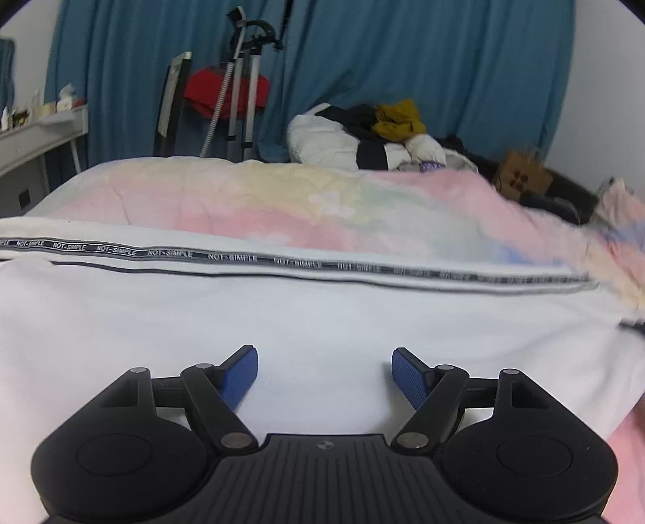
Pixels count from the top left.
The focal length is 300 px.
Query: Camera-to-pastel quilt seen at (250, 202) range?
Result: about 400 mm
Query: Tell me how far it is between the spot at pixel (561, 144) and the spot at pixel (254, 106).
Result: about 1860 mm
